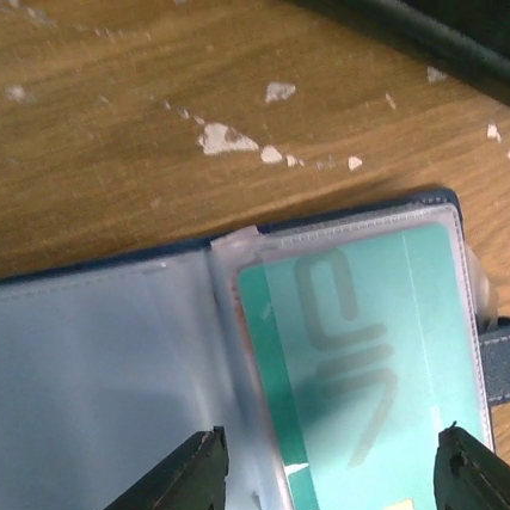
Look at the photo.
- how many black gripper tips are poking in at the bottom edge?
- Two gripper tips
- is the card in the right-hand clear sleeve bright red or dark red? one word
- Teal
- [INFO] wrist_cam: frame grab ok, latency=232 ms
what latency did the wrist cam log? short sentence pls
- The logged latency was 232 ms.
- How do I get my jaws over to the card holder at (91, 360)? Need all three directions.
- 4.8 cm to the left, 1.9 cm up, 0.7 cm forward
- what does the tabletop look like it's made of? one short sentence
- It looks like wood.
